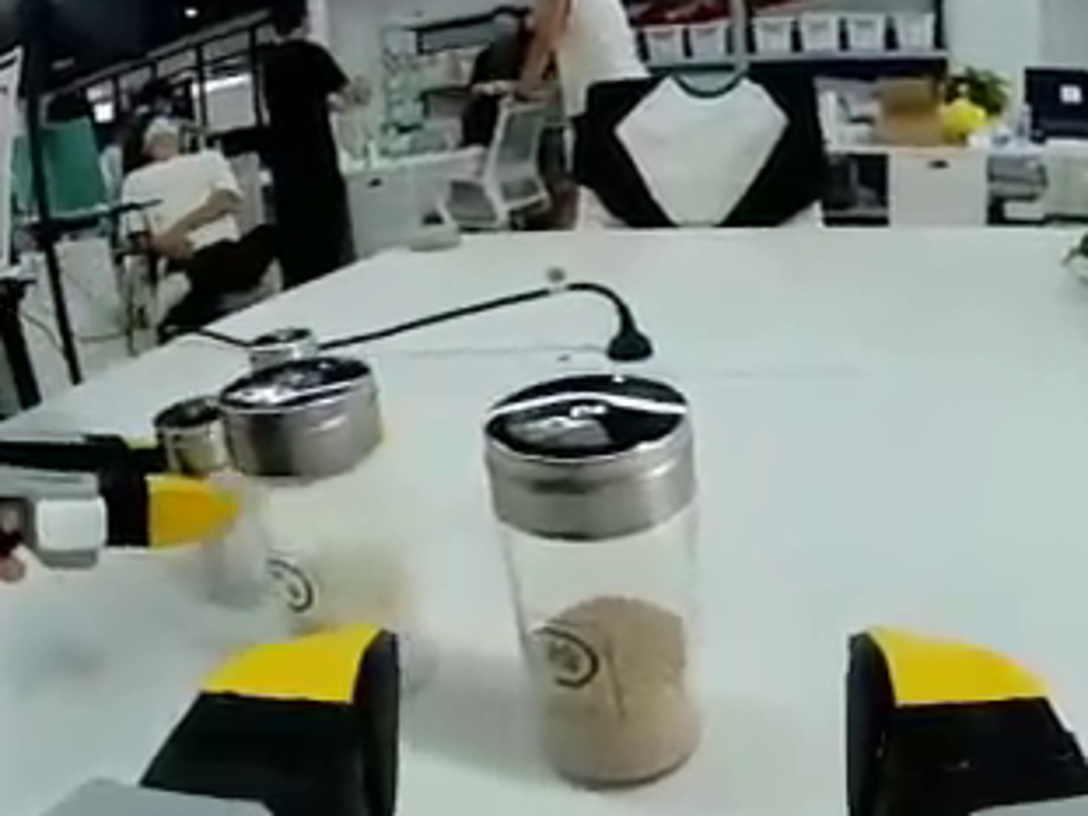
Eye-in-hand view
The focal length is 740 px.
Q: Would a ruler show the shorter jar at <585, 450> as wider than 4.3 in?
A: No
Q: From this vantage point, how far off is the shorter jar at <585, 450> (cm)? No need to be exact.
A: 17 cm
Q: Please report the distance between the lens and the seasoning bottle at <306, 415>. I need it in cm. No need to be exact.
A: 20 cm
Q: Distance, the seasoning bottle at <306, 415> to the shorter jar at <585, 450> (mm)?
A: 92 mm
